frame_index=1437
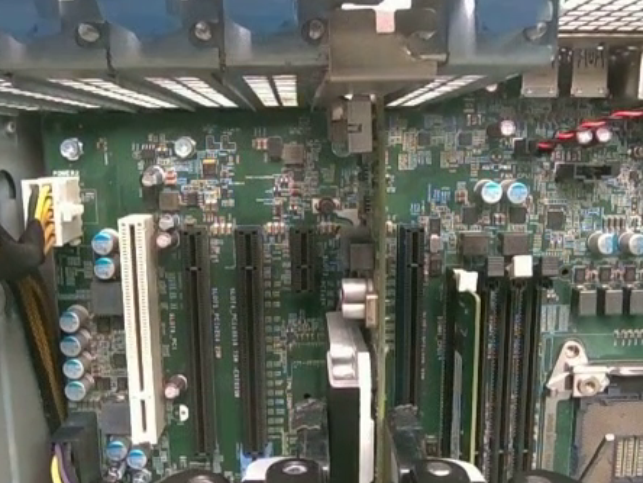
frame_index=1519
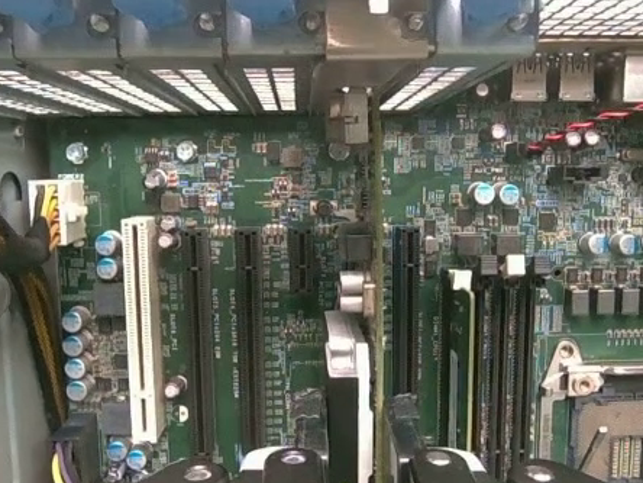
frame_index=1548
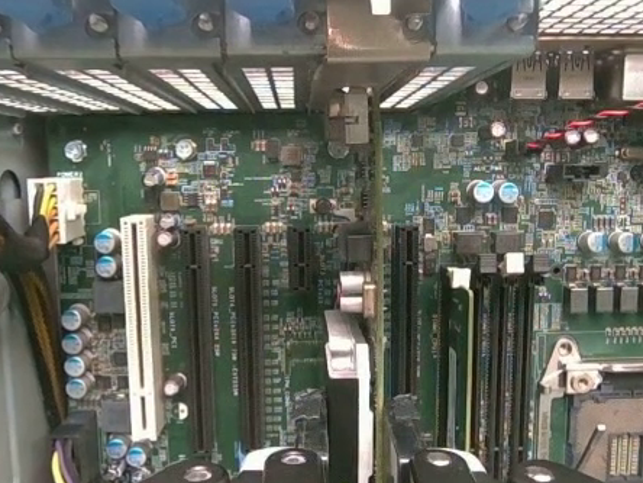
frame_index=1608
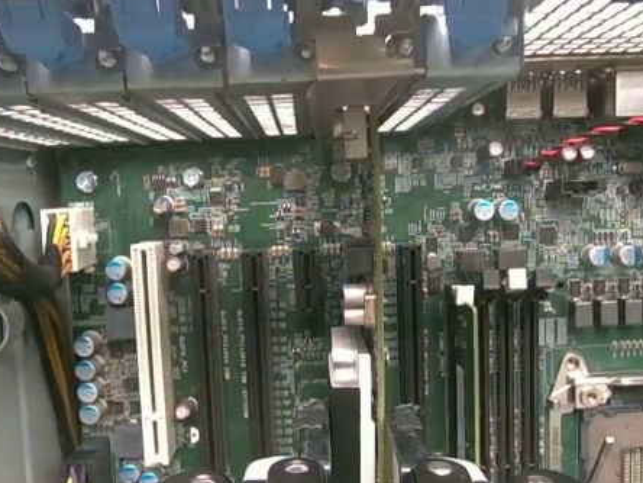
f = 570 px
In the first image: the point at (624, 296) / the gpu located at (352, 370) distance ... 0.140 metres
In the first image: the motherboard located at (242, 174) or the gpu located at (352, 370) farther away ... the motherboard
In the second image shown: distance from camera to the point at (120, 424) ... 0.227 metres
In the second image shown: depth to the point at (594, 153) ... 0.224 metres
